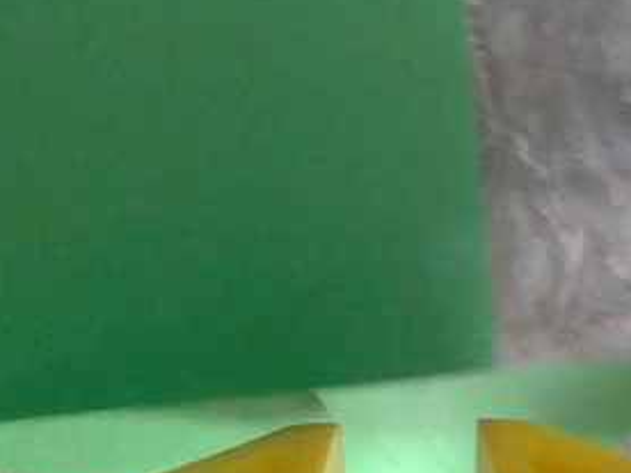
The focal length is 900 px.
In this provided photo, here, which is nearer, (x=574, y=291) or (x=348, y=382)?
(x=348, y=382)

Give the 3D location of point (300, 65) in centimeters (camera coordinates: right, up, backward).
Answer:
(-0.2, 2.3, -11.7)

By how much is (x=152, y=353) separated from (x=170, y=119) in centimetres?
2.8

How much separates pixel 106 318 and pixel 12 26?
0.035 metres

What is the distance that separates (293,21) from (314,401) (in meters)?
0.054

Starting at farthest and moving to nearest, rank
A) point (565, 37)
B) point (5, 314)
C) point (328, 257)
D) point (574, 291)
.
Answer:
point (574, 291) > point (565, 37) > point (328, 257) > point (5, 314)

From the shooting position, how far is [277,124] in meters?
0.117

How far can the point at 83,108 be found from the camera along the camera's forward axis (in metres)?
0.099

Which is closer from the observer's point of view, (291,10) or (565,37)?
(291,10)

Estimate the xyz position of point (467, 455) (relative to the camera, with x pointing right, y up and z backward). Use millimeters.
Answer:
(24, -33, -141)

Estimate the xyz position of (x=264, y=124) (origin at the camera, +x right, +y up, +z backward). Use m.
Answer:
(-0.006, 0.014, -0.115)

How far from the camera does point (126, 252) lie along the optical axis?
0.350ft

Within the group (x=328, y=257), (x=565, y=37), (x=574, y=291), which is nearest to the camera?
(x=328, y=257)

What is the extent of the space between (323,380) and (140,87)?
5.3 cm

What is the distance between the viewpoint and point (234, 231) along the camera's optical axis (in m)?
0.116

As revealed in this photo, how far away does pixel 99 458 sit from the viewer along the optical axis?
0.114 m

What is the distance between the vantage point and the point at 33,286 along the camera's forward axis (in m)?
0.101

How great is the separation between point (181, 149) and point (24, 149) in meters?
0.019

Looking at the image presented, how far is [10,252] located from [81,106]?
0.017 meters

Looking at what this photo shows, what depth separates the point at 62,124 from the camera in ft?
0.320

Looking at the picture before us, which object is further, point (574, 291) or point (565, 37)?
point (574, 291)

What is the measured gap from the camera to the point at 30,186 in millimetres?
97

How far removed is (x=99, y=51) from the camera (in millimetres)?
98
